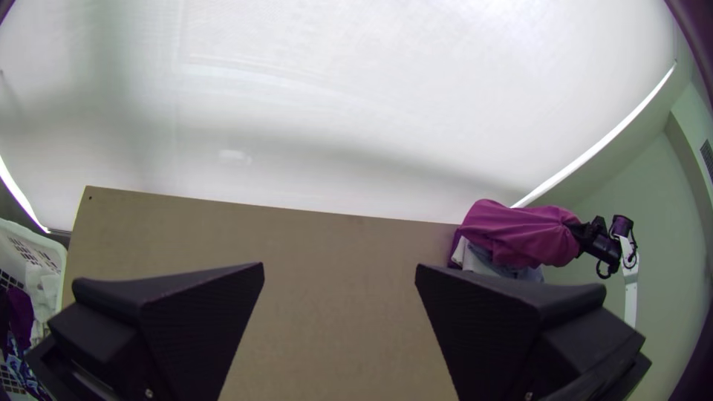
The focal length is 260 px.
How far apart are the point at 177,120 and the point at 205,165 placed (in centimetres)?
11.6

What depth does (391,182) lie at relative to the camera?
60.2cm

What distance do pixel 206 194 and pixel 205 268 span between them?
7.68 inches

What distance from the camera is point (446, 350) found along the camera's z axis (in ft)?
0.252

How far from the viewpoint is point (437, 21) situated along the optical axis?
10.90 inches

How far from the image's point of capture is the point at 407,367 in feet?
1.425

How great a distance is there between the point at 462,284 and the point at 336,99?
36.4 cm

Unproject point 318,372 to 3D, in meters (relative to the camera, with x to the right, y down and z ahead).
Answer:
(-0.035, 0.284, 0.369)

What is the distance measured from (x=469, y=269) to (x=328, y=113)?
470mm

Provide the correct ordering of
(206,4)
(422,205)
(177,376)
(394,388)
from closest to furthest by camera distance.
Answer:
(177,376)
(206,4)
(394,388)
(422,205)

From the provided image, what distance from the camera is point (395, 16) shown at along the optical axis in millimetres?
270

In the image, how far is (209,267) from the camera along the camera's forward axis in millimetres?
383

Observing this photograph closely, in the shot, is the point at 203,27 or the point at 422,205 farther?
the point at 422,205

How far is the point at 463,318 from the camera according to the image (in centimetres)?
6.9

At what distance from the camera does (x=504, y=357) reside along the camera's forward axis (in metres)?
0.048

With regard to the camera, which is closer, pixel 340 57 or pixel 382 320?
pixel 340 57

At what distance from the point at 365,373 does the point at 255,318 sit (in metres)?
0.223

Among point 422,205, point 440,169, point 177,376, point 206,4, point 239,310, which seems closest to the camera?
point 177,376

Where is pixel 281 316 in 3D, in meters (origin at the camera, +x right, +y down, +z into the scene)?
(-0.096, 0.188, 0.397)

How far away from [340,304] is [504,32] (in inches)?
22.57

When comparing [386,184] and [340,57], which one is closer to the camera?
[340,57]

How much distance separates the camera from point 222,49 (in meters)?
0.267

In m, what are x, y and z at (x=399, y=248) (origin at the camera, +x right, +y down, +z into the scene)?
(0.142, 0.101, 0.585)
